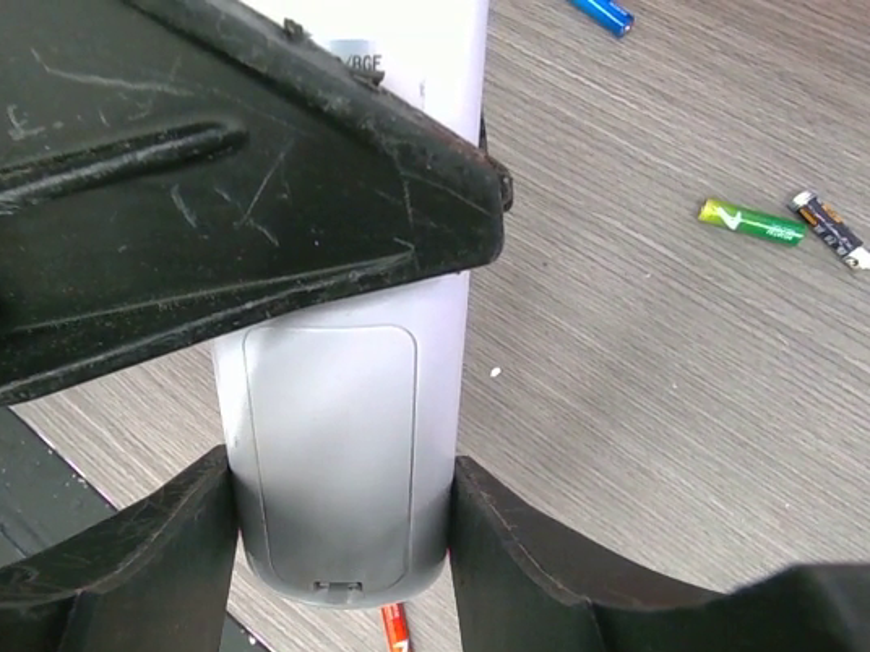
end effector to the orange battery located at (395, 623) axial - 3 centimetres
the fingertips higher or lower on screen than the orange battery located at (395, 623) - higher
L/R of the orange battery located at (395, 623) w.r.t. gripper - right
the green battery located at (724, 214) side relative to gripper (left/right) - right
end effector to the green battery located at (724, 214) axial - 16 centimetres
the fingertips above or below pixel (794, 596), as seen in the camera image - above
